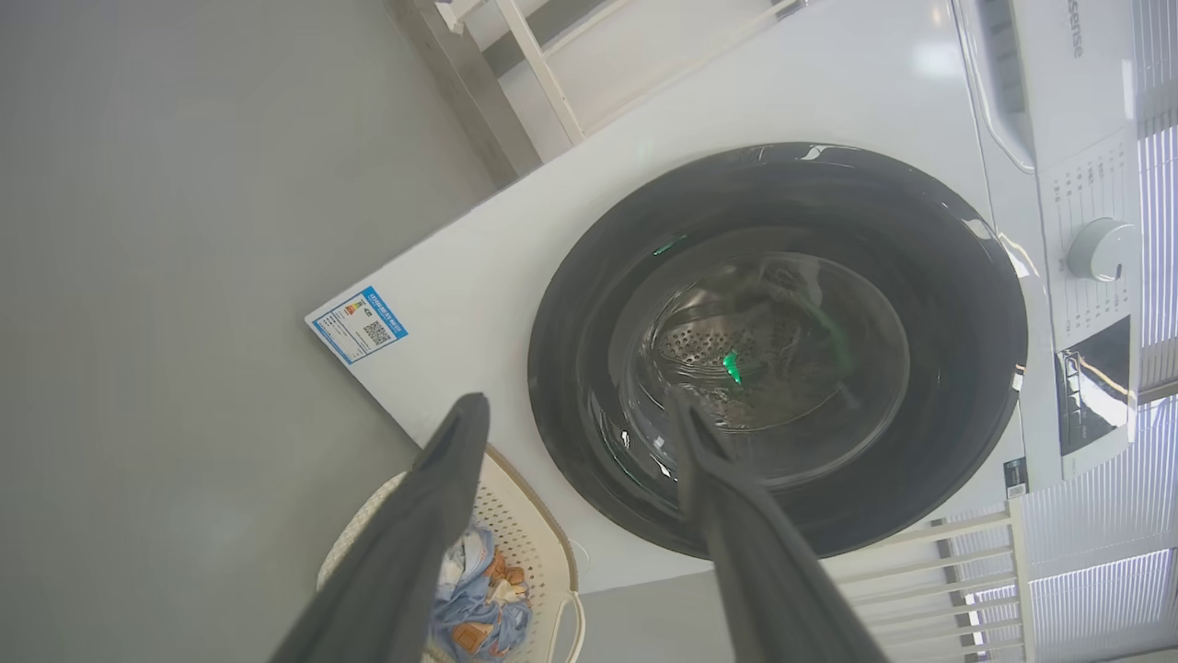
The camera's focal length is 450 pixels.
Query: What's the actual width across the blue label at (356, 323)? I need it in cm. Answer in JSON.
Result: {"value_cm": 6.8}
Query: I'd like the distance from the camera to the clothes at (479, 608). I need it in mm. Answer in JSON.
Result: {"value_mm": 546}
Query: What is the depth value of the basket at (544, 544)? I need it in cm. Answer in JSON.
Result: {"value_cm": 65.4}
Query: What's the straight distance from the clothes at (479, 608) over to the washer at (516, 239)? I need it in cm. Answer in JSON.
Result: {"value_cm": 44.0}
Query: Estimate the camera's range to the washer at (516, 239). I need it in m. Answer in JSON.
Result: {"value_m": 0.452}
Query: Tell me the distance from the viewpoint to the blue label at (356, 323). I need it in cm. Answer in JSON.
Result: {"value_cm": 53.1}
